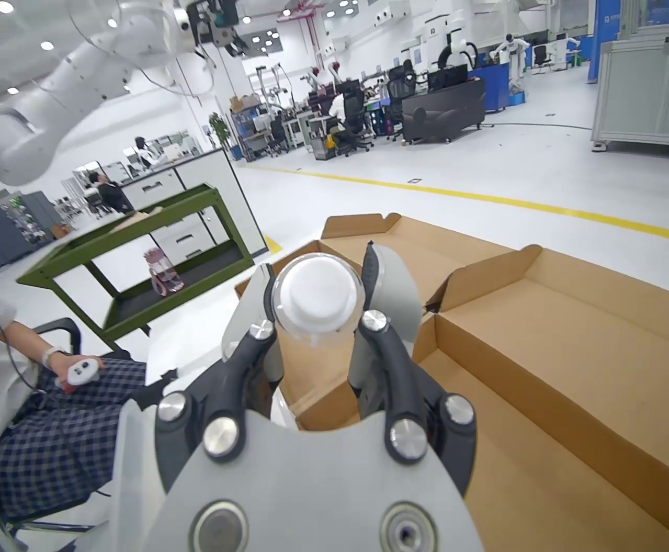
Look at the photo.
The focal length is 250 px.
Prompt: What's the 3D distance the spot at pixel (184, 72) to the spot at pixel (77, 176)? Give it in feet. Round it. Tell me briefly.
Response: Around 11 feet.

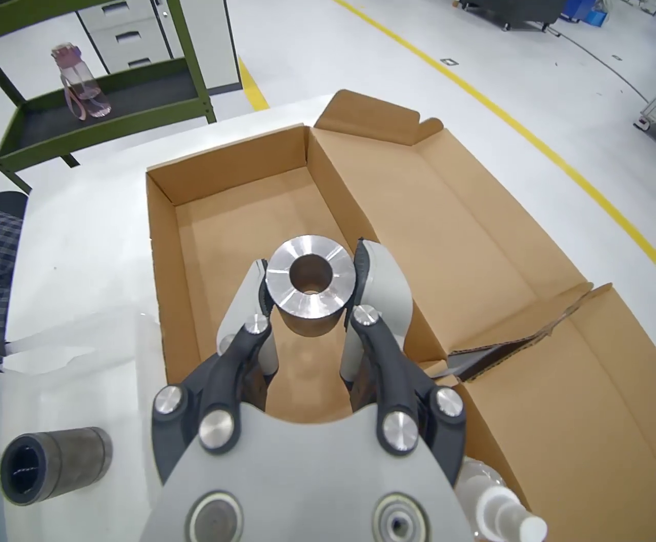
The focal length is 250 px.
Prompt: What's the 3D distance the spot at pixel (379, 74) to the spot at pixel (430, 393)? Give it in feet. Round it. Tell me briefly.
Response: Around 7 feet.

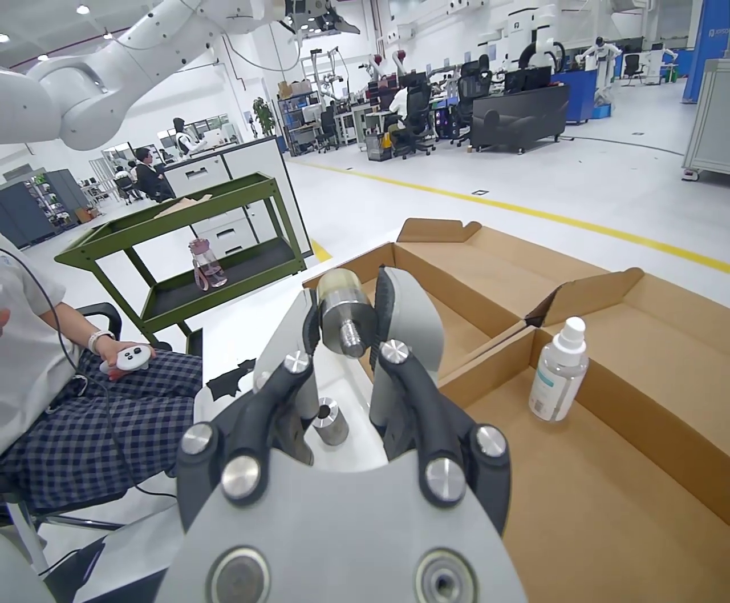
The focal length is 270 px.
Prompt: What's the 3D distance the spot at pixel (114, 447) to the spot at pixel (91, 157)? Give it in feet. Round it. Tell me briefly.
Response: Around 24 feet.

